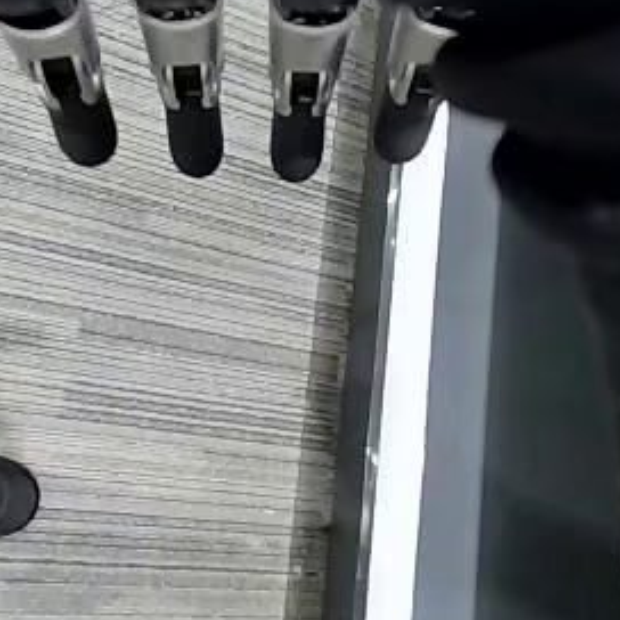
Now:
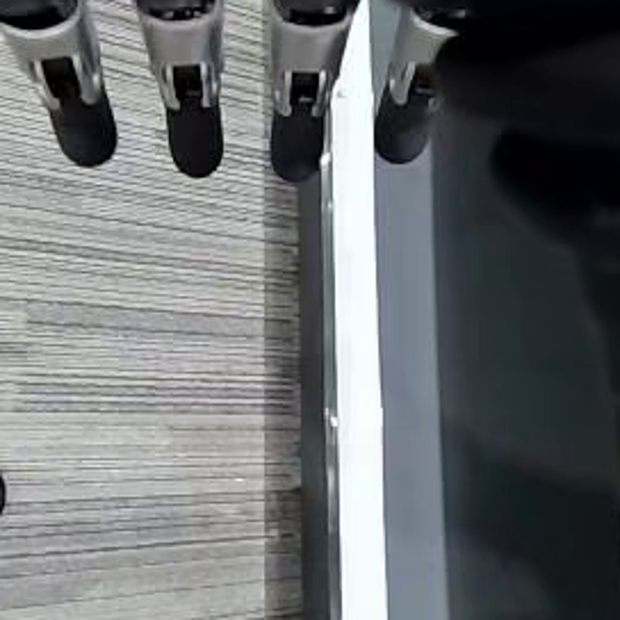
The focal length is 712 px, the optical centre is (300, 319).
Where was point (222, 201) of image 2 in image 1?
[281, 231]
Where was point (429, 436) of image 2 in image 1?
[468, 489]
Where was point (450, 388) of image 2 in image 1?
[493, 442]
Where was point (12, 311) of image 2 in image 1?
[67, 318]
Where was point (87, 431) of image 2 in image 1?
[125, 445]
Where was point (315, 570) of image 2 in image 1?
[337, 613]
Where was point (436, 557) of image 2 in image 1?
[463, 615]
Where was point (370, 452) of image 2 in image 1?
[406, 499]
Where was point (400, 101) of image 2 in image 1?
on the gripper
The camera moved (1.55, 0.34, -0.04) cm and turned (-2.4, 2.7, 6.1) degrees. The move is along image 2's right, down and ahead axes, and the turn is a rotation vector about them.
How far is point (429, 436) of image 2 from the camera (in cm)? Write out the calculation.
Same point in image 1: (468, 489)
Lens distortion: small
Without the rotation = (468, 489) rotated by (2.4, -2.7, -6.1) degrees = (447, 440)
Disparity in x = 447 - 429 = 18 px
Pixels from centre = 447 - 300 = 147 px
Depth = (focal length × move right - pixels from centre × move ahead) / disparity = (712 × 1.55 - 147 × (-0.04)) / 18 = (1103.6 - (-5.88)) / 18 = 1109.48 / 18 = 61.6 cm
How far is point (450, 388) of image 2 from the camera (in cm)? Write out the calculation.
Same point in image 1: (493, 442)
Lens distortion: small
Without the rotation = (493, 442) rotated by (2.4, -2.7, -6.1) degrees = (467, 391)
Disparity in x = 467 - 450 = 17 px
Pixels from centre = 467 - 300 = 167 px
Depth = (focal length × move right - pixels from centre × move ahead) / disparity = (712 × 1.55 - 167 × (-0.04)) / 17 = (1103.6 - (-6.68)) / 17 = 1110.28 / 17 = 65.3 cm
